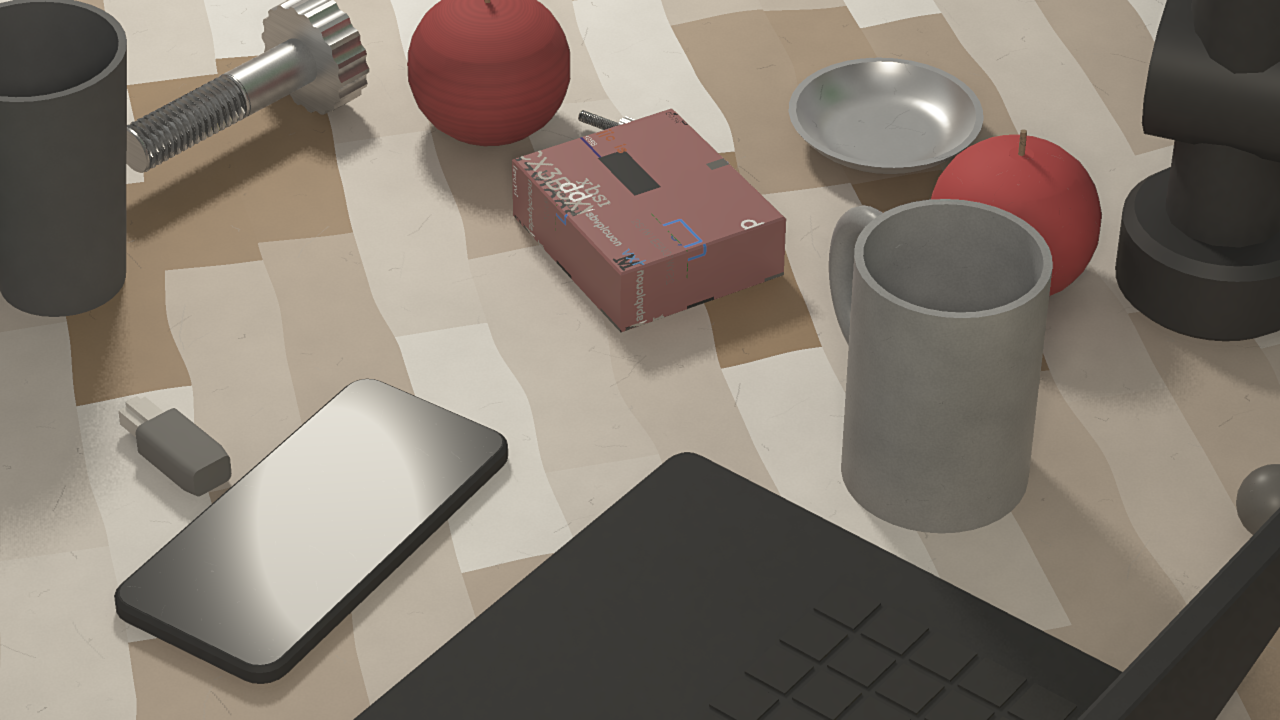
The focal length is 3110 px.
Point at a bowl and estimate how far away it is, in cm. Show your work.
Pixel: (885, 114)
Edge pixels: (790, 116), (982, 116)
Span in pixels = 982 − 790 = 192 px
Real span ≈ 7.7 cm
Depth = focal length × real span ÷ span in pixels = 3110 × 7.7 ÷ 192 = 124.7 cm
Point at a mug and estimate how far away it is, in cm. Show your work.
Pixel: (935, 368)
Edge pixels: (940, 199), (940, 532)
Span in pixels = 532 − 199 = 333 px
Real span ≈ 11.5 cm
Depth = focal length × real span ÷ span in pixels = 3110 × 11.5 ÷ 333 = 107.4 cm
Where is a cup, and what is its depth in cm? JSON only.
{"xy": [62, 156], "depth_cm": 111.3}
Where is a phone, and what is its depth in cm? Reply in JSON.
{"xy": [311, 530], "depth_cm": 106.1}
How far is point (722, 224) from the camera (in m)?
1.17
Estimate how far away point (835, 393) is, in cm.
113.3
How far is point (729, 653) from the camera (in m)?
1.01
